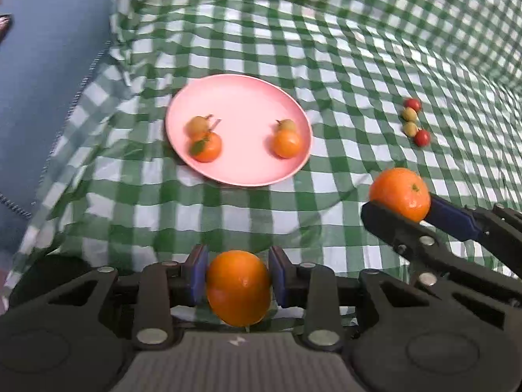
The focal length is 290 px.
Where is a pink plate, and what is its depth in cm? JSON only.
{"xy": [248, 105], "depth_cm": 43.0}
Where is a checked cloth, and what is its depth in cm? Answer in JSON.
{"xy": [357, 17], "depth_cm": 62.6}
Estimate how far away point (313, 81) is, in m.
0.497
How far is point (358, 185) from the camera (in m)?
0.379
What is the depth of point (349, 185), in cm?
38.8
